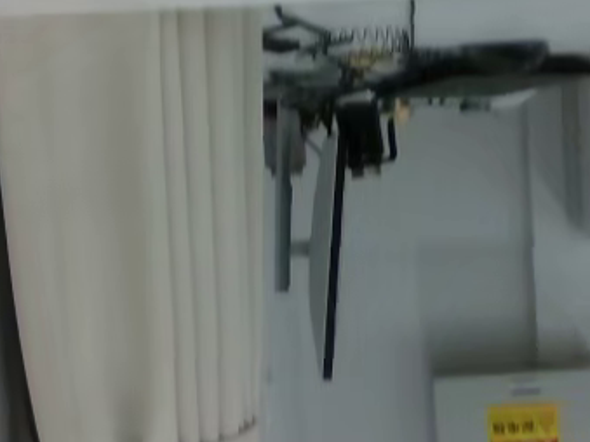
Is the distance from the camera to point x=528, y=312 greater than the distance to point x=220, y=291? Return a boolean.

true

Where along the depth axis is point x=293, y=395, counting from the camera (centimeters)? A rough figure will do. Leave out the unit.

363

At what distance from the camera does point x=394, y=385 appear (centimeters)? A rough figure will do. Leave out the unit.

359

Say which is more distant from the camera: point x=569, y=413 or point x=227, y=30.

point x=569, y=413

